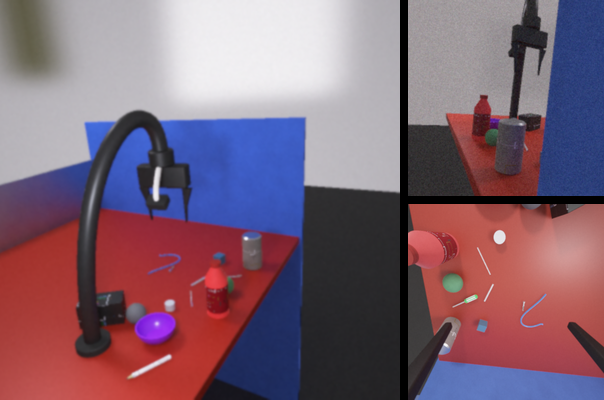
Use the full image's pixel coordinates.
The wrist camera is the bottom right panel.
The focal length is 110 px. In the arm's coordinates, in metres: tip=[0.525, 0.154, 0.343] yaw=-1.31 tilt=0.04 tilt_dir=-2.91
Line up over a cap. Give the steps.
Cap: at (499, 237)
Spot straight below the gripper: (501, 263)
Offset right in the image ≈ -0.006 m
Offset up in the image ≈ 0.067 m
Image right, in the arm's axes = (cos(yaw), sin(yaw)) = (cos(-1.31), sin(-1.31)) = (0.258, -0.966)
Image up, in the arm's axes = (-sin(yaw), cos(yaw)) = (0.966, 0.258)
Move = offset right * image right + offset up * image up = -0.006 * (0.258, -0.966) + 0.067 * (0.966, 0.258) = (0.063, 0.023) m
Goal = tip + move = (0.525, 0.154) + (0.063, 0.023) = (0.588, 0.177) m
Distance to move = sqrt(0.063^2 + 0.023^2) = 0.067 m
Lined up before the move (within 0.02 m)? 0.067 >= 0.02, so no
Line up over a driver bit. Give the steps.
Driver bit: at (483, 260)
Spot straight below the gripper: (501, 263)
Offset right in the image ≈ -0.052 m
Offset up in the image ≈ 0.009 m
Image right, in the arm's axes = (cos(yaw), sin(yaw)) = (cos(-1.31), sin(-1.31)) = (0.258, -0.966)
Image up, in the arm's axes = (-sin(yaw), cos(yaw)) = (0.966, 0.258)
Move = offset right * image right + offset up * image up = -0.052 * (0.258, -0.966) + 0.009 * (0.966, 0.258) = (-0.005, 0.053) m
Goal = tip + move = (0.525, 0.154) + (-0.005, 0.053) = (0.520, 0.207) m
Distance to move = sqrt((-0.005)^2 + 0.053^2) = 0.053 m
Lined up before the move (within 0.02 m)? 0.053 >= 0.02, so no
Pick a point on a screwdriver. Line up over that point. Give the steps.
Screwdriver: at (468, 299)
Spot straight below the gripper: (501, 263)
Offset right in the image ≈ -0.111 m
Offset up in the image ≈ -0.114 m
Image right, in the arm's axes = (cos(yaw), sin(yaw)) = (cos(-1.31), sin(-1.31)) = (0.258, -0.966)
Image up, in the arm's axes = (-sin(yaw), cos(yaw)) = (0.966, 0.258)
Move = offset right * image right + offset up * image up = -0.111 * (0.258, -0.966) + (-0.114) * (0.966, 0.258) = (-0.139, 0.078) m
Goal = tip + move = (0.525, 0.154) + (-0.139, 0.078) = (0.386, 0.232) m
Distance to move = sqrt((-0.139)^2 + 0.078^2) = 0.159 m
Lined up before the move (within 0.02 m)? 0.159 >= 0.02, so no
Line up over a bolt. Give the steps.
Bolt: at (523, 305)
Spot straight below the gripper: (501, 263)
Offset right in the image ≈ 0.081 m
Offset up in the image ≈ -0.142 m
Image right, in the arm's axes = (cos(yaw), sin(yaw)) = (cos(-1.31), sin(-1.31)) = (0.258, -0.966)
Image up, in the arm's axes = (-sin(yaw), cos(yaw)) = (0.966, 0.258)
Move = offset right * image right + offset up * image up = 0.081 * (0.258, -0.966) + (-0.142) * (0.966, 0.258) = (-0.116, -0.115) m
Goal = tip + move = (0.525, 0.154) + (-0.116, -0.115) = (0.409, 0.039) m
Distance to move = sqrt((-0.116)^2 + (-0.115)^2) = 0.163 m
Lined up before the move (within 0.02 m)? 0.163 >= 0.02, so no
